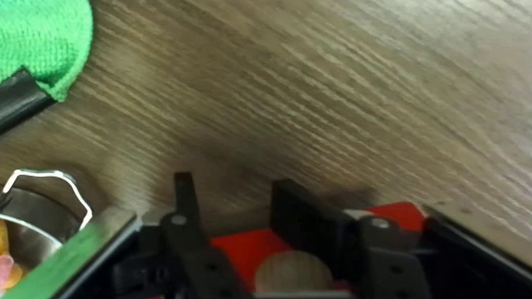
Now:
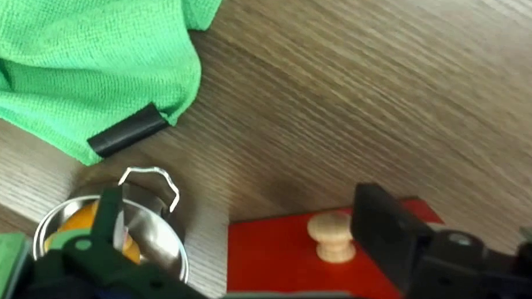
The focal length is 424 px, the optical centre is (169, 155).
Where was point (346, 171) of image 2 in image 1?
[304, 158]
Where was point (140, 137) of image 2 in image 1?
[13, 119]
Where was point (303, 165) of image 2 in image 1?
[247, 152]
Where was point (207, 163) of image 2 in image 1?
[117, 154]
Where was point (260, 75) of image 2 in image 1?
[181, 24]
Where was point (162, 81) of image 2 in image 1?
[39, 34]
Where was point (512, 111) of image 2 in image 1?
[518, 67]
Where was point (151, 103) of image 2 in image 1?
[21, 67]
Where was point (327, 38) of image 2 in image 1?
out of view
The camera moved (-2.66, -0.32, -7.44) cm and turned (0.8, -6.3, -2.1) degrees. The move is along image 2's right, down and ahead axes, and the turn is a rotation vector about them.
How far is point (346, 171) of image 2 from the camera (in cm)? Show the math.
In image 1: (304, 158)
Lens distortion: small
Corrected for the turn = (304, 158) rotated by (-0.8, 6.3, 2.1) degrees = (357, 170)
Parallax in x = 357 - 346 = 11 px
Pixels from centre = 357 - 169 = 188 px
Depth = (focal length * move right - pixels from centre * move ahead) / parallax = (424 * (-2.66) - 188 * (-7.44)) / 11 = (-1127.84 - (-1398.72)) / 11 = 270.88 / 11 = 24.6 cm
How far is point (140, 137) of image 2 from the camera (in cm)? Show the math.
In image 1: (13, 119)
Lens distortion: small
Corrected for the turn = (13, 119) rotated by (-0.8, 6.3, 2.1) degrees = (65, 121)
Parallax in x = 65 - 140 = -75 px
Pixels from centre = 65 - 169 = -104 px
Depth = (focal length * move right - pixels from centre * move ahead) / parallax = (424 * (-2.66) - (-104) * (-7.44)) / (-75) = (-1127.84 - 773.76) / (-75) = -1901.6 / (-75) = 25.4 cm
